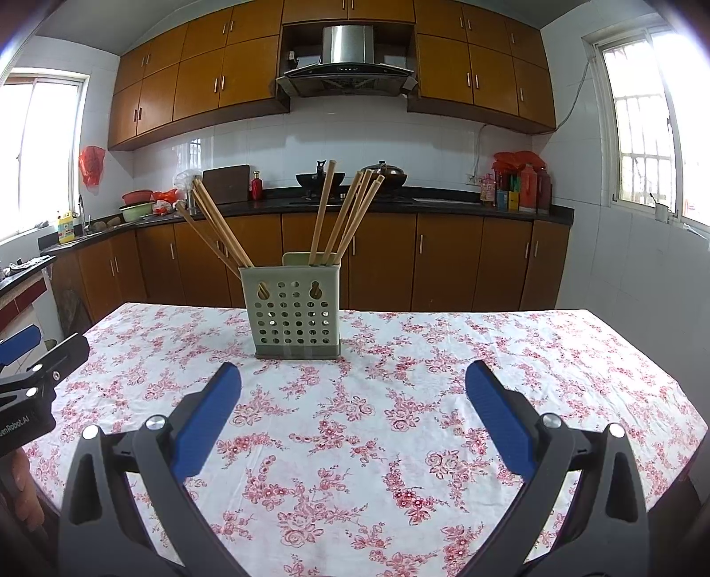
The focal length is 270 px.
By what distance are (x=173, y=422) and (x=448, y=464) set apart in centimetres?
25.0

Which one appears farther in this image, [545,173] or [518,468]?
[545,173]

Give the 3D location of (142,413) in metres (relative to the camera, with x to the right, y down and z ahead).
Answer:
(-0.269, 0.158, 0.242)

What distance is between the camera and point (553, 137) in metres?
1.44

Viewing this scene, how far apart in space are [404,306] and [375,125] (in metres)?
1.34

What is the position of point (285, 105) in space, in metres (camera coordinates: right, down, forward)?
(-0.489, -1.317, 1.590)

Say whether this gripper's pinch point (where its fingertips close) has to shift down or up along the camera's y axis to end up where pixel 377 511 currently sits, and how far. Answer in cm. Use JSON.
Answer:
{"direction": "down", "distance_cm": 15.2}

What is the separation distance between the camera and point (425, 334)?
458mm

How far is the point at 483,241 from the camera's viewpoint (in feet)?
4.93

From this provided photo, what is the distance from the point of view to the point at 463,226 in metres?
1.48

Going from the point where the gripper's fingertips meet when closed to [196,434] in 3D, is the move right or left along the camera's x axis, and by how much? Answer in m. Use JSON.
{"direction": "left", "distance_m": 0.054}

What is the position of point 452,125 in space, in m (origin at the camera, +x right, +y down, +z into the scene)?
(0.773, -1.282, 1.750)

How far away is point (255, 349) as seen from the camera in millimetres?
386

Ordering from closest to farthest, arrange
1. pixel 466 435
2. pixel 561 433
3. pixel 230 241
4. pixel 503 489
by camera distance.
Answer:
pixel 561 433
pixel 503 489
pixel 466 435
pixel 230 241

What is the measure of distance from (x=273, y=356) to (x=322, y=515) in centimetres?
25.4

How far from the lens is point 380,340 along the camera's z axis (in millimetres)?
442

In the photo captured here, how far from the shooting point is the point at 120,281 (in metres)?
1.32

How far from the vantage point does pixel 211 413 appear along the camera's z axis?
8.3cm

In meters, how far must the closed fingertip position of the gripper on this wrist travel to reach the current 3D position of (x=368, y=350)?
0.29

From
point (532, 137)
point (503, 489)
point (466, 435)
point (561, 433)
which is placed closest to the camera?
point (561, 433)

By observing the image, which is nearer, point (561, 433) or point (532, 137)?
point (561, 433)

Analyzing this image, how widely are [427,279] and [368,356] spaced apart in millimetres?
1276

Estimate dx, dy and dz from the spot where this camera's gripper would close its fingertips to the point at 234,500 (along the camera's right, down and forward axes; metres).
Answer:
(-0.107, 0.152, 0.042)

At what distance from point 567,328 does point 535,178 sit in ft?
5.22

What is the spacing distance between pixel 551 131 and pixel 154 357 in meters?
2.53

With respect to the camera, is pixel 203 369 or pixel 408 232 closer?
pixel 203 369

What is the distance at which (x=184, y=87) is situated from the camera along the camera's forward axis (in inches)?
49.97
